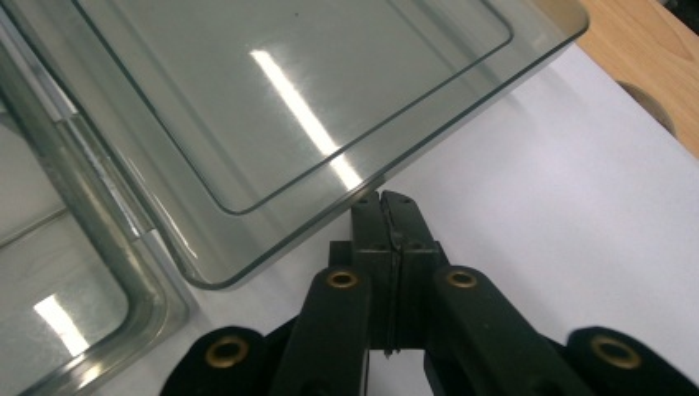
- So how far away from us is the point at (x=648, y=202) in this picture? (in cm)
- 13.1 centimeters
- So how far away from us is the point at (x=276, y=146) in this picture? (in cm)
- 9.6 centimeters
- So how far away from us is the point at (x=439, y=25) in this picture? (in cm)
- 14.3 centimeters
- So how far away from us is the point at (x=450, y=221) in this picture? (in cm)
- 11.8 centimeters
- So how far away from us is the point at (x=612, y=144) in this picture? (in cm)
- 13.8 centimeters
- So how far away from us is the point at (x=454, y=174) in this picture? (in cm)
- 12.4 centimeters
